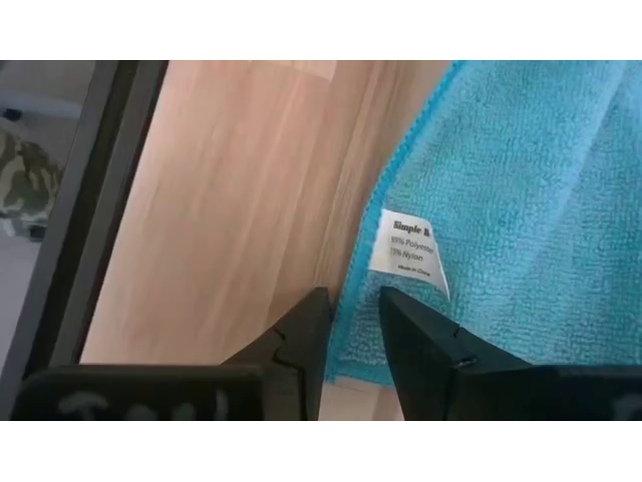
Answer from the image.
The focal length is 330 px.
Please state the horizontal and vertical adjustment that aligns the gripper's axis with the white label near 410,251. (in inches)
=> Right 0.6 inches, up 0.8 inches
